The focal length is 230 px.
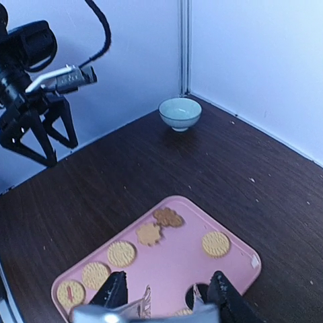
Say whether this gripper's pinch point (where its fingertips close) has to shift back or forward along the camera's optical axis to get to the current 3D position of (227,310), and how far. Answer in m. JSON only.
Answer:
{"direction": "back", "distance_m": 0.031}

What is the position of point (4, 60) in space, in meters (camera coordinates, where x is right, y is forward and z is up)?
(-0.224, 0.250, 0.143)

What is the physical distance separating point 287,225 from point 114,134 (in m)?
0.477

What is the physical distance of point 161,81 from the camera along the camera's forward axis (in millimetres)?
708

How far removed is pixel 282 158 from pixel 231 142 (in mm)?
140

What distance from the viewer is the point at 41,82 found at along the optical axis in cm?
26.2

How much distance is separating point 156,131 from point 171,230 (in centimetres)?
29.6

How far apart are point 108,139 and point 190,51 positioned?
39.1 centimetres

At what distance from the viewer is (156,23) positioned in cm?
57.7

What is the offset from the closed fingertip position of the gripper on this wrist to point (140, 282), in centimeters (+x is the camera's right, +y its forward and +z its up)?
(-3.7, 23.7, -14.0)

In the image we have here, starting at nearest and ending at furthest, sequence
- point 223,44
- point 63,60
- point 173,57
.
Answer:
point 63,60 → point 223,44 → point 173,57

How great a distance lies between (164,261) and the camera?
0.356m

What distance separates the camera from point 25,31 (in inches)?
10.33

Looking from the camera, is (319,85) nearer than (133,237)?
No

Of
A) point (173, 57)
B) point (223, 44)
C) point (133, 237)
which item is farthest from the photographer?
point (173, 57)

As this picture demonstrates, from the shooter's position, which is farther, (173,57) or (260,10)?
(173,57)

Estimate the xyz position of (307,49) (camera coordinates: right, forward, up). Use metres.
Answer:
(0.334, 0.404, 0.256)

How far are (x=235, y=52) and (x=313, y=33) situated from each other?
235mm

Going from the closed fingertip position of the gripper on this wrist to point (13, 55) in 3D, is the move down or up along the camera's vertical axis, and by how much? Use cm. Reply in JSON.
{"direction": "up", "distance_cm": 21.2}

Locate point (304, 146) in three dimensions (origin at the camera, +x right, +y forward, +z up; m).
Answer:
(0.387, 0.531, 0.040)

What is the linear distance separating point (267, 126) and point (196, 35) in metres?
0.356

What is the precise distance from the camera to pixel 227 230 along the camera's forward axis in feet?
1.244

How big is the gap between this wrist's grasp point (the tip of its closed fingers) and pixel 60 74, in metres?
0.274

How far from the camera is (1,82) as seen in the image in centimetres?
25.0

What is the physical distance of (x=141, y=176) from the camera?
0.496m

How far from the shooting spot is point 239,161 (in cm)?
51.6

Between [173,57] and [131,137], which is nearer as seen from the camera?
[131,137]
